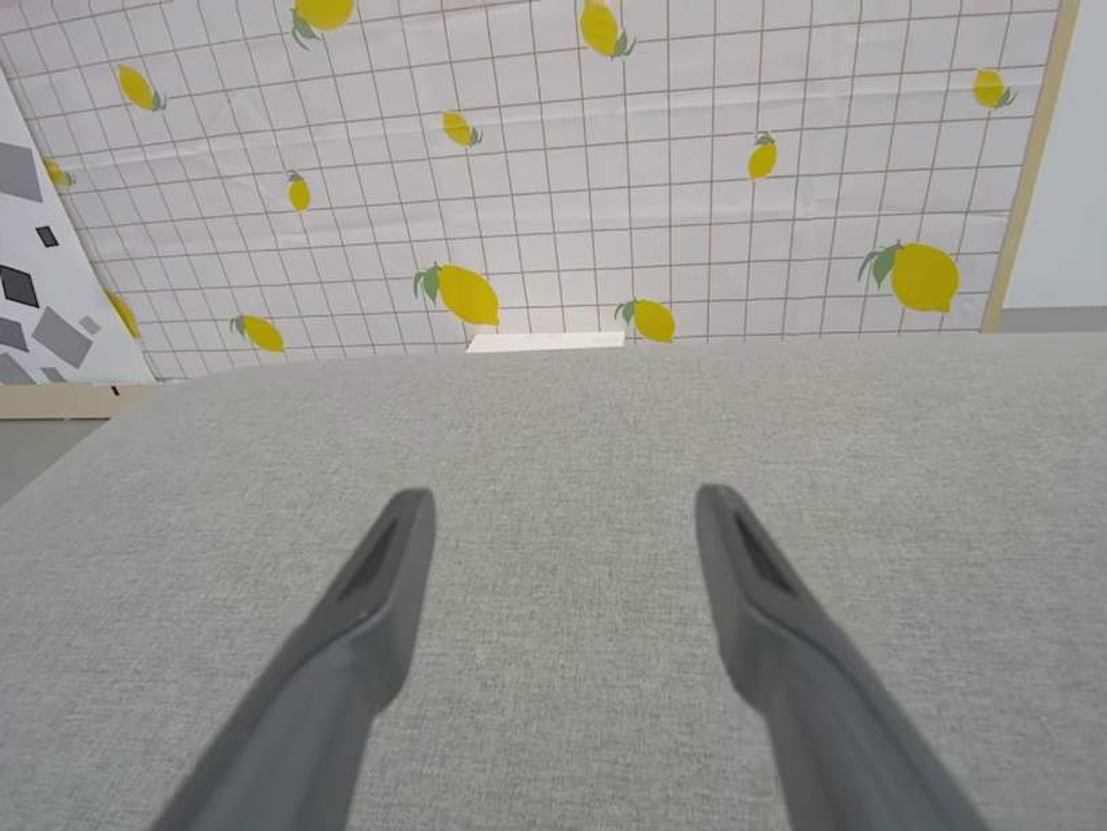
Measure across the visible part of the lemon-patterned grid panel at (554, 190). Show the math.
True size ~ 125.5 cm
Edges: (58, 190), (1020, 190)
Size in the image = 1020 - 58 = 962 px
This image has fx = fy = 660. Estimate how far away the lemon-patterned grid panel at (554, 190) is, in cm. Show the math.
Distance = focal length * true size / size in the image = 660 * 125.5 / 962 = 86.1 cm
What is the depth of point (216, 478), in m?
0.330
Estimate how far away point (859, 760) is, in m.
0.063
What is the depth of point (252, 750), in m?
0.062
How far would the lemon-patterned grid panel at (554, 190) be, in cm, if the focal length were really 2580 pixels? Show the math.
Distance = focal length * true size / size in the image = 2580 * 125.5 / 962 = 336.6 cm
